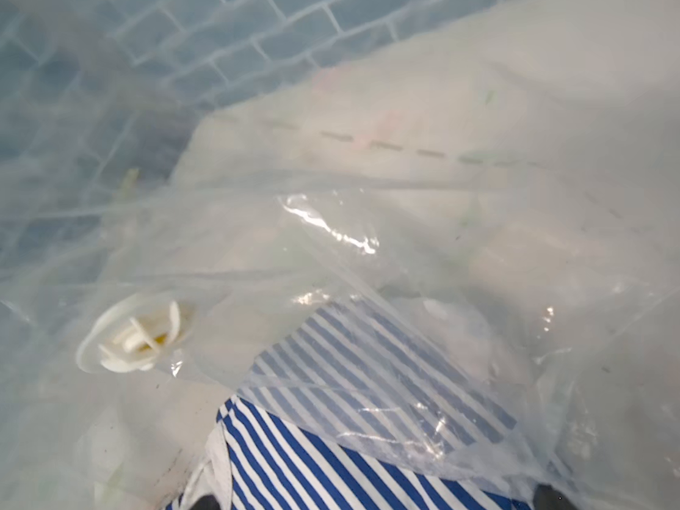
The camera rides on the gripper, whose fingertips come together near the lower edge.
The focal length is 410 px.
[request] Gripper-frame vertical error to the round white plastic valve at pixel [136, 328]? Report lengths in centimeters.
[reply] 16.4 cm down.
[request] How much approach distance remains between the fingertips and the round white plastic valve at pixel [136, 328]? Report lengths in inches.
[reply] 12.1 in.
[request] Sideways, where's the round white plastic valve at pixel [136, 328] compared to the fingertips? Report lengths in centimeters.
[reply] 26.1 cm left.
